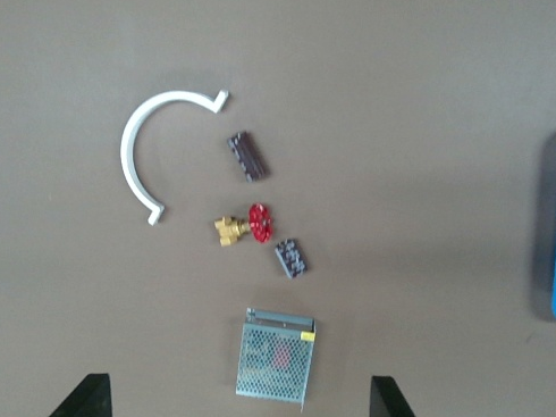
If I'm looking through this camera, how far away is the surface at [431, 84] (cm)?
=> 56.7cm.
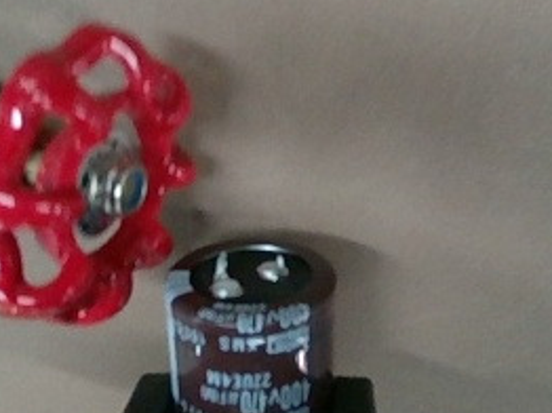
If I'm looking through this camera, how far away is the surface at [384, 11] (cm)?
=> 14.9cm.
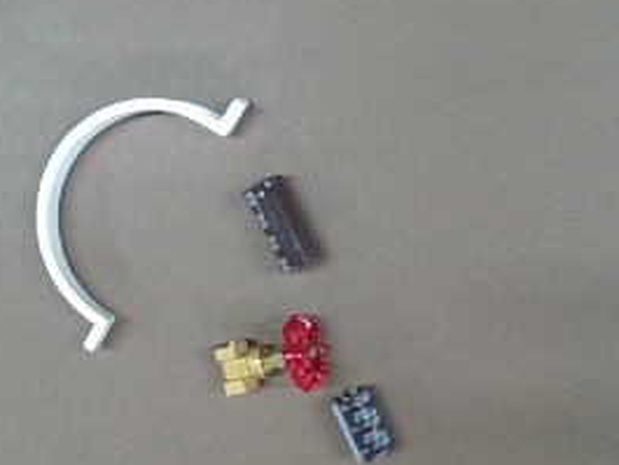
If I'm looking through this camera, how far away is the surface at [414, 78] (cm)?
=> 61.6cm.
